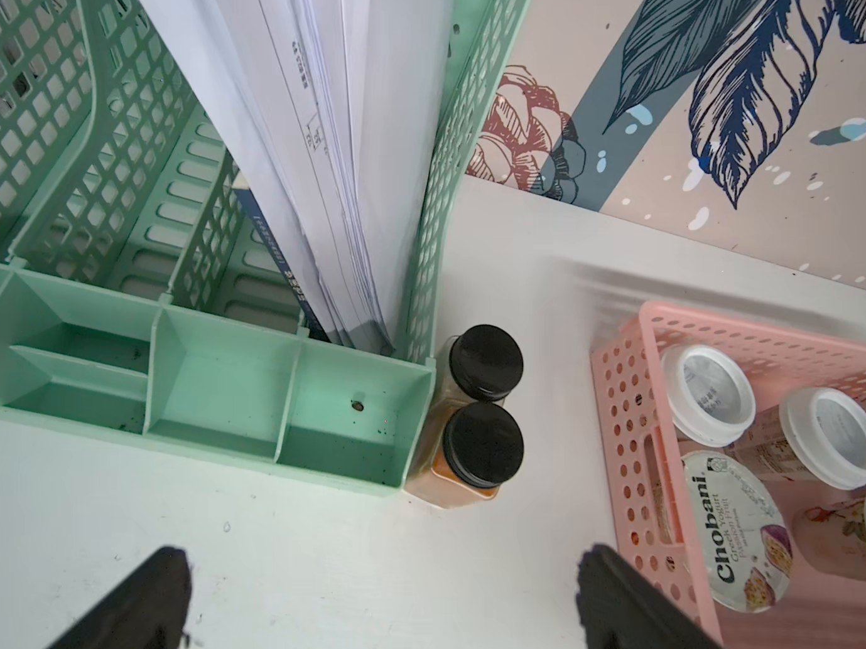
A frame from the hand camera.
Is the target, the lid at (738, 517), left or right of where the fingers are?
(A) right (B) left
(A) right
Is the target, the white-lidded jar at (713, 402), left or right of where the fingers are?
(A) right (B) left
(A) right
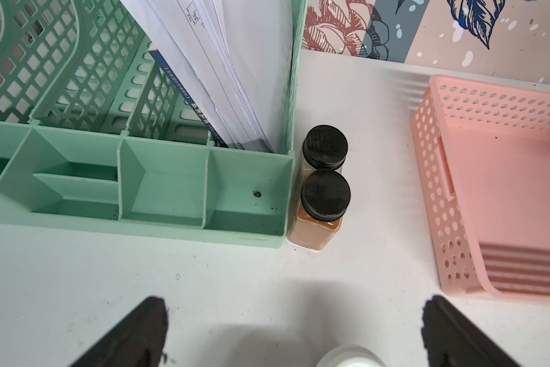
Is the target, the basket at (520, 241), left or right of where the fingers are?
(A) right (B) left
(A) right
